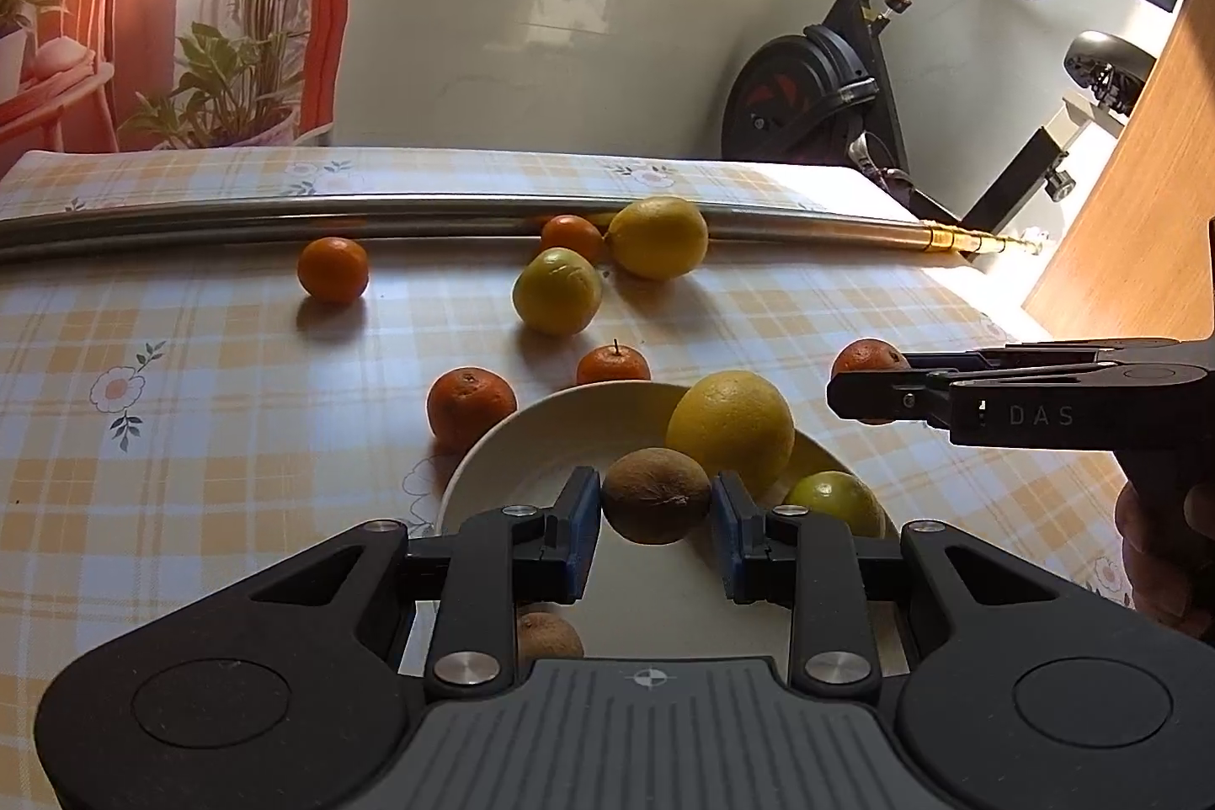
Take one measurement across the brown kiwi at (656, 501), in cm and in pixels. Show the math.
Physical size ~ 2.3 cm
Endpoints: (656, 448), (656, 545)
Apparent size = 545 - 448 = 97 px
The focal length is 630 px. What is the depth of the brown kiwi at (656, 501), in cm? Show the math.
Distance = focal length * physical size / apparent size = 630 * 2.3 / 97 = 14.9 cm
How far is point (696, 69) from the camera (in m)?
1.585
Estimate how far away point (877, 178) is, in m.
0.935
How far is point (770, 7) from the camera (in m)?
1.515
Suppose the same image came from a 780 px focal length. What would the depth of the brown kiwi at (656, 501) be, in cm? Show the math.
Distance = focal length * physical size / apparent size = 780 * 2.3 / 97 = 18.5 cm
